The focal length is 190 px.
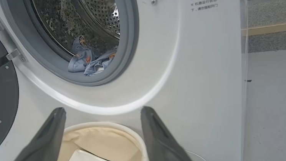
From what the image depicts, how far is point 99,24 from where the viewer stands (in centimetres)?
74.9

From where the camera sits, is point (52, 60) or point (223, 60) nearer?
point (223, 60)

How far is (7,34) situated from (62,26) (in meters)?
0.223

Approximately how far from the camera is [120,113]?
443 mm

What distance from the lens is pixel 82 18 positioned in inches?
28.49

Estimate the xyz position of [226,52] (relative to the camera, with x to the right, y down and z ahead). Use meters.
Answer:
(0.107, -0.036, 0.274)

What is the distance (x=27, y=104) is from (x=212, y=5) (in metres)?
0.618

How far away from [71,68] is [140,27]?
9.86 inches

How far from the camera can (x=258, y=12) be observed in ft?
3.085

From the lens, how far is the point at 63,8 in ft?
2.153

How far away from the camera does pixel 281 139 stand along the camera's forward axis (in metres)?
0.570

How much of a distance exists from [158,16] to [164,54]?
0.207ft

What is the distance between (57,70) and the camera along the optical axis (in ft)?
1.524

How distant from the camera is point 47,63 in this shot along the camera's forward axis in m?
0.459

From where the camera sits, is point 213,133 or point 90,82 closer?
point 213,133

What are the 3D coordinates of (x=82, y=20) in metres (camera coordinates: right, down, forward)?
(-0.239, -0.237, 0.718)

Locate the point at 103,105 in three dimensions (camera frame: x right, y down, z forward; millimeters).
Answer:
(-101, 65, 481)

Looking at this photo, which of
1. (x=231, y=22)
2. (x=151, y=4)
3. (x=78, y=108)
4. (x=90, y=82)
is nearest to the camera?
(x=231, y=22)

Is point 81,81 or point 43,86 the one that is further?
point 43,86

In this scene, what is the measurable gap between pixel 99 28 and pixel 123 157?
0.505 meters

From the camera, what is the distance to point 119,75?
1.317 ft

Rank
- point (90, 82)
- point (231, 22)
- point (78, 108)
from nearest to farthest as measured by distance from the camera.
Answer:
1. point (231, 22)
2. point (90, 82)
3. point (78, 108)

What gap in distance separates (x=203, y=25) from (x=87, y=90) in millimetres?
318
